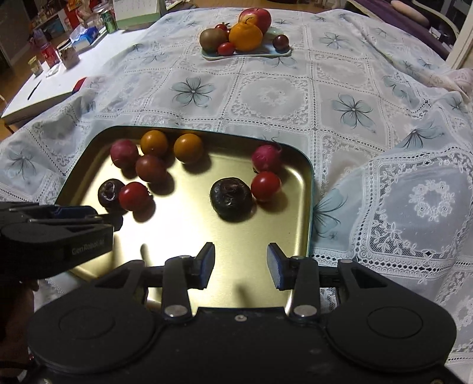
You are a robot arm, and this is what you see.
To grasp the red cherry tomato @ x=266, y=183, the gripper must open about 3 centimeters.
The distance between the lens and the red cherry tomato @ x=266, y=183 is 23 centimeters.
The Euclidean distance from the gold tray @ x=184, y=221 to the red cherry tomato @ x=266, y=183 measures 10 centimeters.
